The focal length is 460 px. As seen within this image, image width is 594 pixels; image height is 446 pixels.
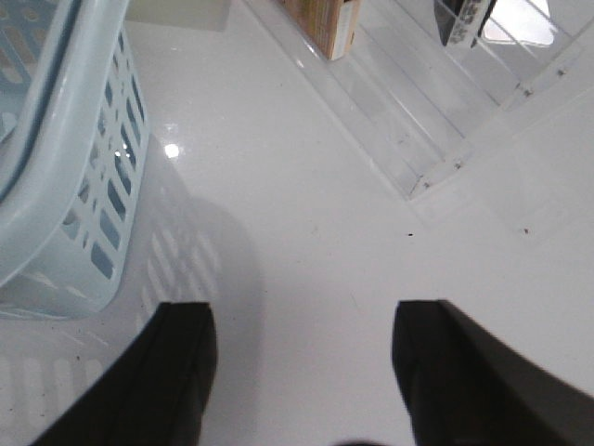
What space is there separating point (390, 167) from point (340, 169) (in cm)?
4.0

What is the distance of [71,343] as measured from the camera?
0.302 metres

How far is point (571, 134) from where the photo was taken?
388 mm

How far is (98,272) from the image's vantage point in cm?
26.2

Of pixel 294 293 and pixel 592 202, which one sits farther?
pixel 592 202

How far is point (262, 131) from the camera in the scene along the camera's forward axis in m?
0.376

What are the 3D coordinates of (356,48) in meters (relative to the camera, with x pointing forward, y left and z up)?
(0.416, -0.057, 0.148)

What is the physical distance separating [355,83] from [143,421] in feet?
1.197

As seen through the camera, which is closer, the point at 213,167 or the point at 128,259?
the point at 128,259

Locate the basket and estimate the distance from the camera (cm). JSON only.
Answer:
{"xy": [56, 139], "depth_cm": 14.9}

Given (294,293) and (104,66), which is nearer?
(104,66)

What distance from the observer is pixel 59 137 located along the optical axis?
150mm

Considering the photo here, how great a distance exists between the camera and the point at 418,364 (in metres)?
0.092

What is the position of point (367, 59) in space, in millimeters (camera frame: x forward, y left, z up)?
(411, -65, 137)

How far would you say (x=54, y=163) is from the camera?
0.147 meters

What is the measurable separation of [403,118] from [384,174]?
58 millimetres

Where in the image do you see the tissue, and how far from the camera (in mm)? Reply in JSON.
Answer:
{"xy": [461, 20], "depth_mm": 298}

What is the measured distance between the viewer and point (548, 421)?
2.65 inches

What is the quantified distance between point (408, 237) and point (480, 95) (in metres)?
0.154
